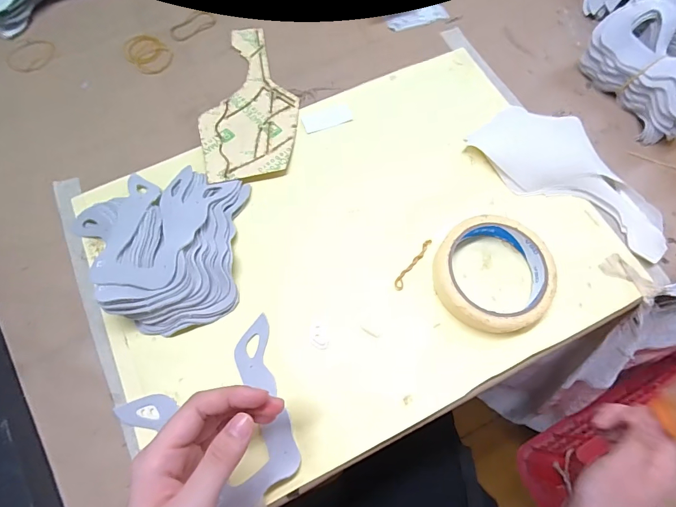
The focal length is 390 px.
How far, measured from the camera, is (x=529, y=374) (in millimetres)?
598

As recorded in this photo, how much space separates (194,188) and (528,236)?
29.9 centimetres

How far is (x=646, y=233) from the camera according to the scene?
0.35 metres

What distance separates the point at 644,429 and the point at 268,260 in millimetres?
341

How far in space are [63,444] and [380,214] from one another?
315 mm

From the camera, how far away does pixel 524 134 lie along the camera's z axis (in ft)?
1.24

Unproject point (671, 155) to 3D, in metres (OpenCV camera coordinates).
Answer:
(0.331, -0.097, 0.382)

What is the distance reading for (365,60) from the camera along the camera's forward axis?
1.390 ft

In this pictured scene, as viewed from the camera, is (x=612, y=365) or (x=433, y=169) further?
(x=612, y=365)

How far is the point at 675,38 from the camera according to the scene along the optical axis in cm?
38.1

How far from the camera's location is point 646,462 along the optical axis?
0.30 metres

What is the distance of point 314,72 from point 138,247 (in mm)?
256

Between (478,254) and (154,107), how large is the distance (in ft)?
1.18

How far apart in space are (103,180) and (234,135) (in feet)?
0.44

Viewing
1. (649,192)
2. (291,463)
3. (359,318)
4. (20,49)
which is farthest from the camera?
(20,49)

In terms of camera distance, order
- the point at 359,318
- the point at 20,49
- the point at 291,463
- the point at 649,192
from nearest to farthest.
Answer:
the point at 291,463 < the point at 359,318 < the point at 649,192 < the point at 20,49

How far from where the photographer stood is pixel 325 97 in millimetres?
408

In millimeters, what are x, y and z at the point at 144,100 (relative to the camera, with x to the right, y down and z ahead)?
(-205, -162, 409)

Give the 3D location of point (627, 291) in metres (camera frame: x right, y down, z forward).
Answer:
(0.249, 0.033, 0.332)

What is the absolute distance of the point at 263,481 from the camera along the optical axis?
0.917ft

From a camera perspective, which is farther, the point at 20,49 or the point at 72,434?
the point at 20,49

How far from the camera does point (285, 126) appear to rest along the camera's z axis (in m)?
0.39

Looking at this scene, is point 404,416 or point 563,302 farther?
point 563,302
